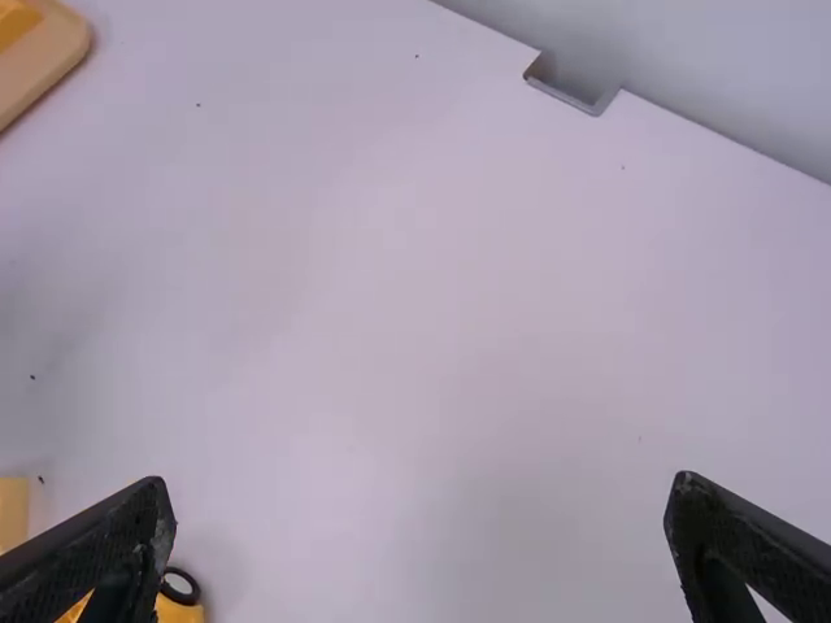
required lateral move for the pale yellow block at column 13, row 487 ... left
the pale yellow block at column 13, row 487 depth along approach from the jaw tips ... 14.7 centimetres
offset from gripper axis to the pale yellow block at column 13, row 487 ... left: 23.3 centimetres, down: 14.2 centimetres
